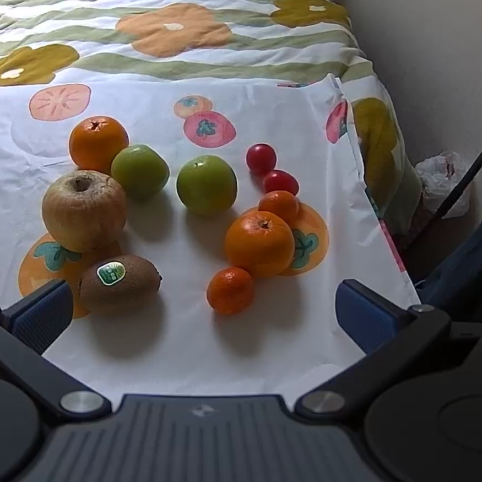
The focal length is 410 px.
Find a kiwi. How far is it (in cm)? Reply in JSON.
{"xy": [123, 280], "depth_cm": 29.4}
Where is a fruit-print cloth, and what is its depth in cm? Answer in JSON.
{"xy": [285, 342], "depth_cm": 30.0}
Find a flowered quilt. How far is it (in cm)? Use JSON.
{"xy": [175, 19], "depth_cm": 98.7}
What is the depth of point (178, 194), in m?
0.369
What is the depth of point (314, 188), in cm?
40.8
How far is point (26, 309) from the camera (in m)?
0.099
